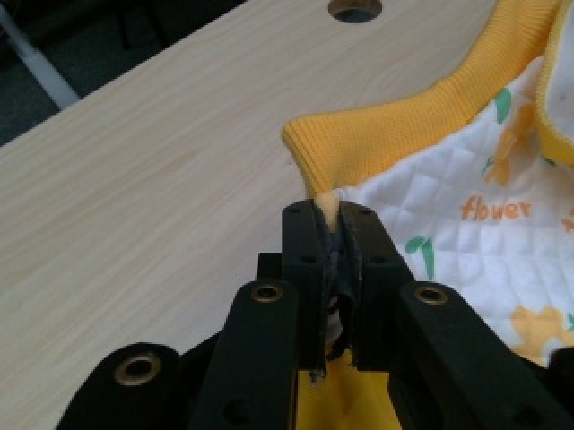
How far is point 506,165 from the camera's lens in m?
0.12

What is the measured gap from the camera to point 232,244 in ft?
0.79

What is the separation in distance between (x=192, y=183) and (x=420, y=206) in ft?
0.61

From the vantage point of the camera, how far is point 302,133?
0.336ft

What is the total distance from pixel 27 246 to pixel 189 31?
4.384 ft

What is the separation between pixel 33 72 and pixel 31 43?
0.376ft

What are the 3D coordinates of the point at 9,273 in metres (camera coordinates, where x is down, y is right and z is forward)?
(0.036, -0.171, 0.241)

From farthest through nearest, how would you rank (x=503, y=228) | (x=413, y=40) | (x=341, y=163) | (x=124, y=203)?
(x=413, y=40), (x=124, y=203), (x=503, y=228), (x=341, y=163)

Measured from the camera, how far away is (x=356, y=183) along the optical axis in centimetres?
10.8

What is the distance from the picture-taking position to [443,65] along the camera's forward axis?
0.31m

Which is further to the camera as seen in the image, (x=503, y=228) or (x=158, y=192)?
(x=158, y=192)

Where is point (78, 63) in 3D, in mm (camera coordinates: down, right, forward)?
(-546, -753, 1408)

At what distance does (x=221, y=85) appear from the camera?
12.43 inches

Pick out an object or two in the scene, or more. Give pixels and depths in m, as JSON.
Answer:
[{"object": "garment", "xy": [495, 242], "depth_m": 0.125}]

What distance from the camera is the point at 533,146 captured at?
4.88 inches

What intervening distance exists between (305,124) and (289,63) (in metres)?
0.24

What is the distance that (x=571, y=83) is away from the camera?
104 mm

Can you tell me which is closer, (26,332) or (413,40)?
(26,332)
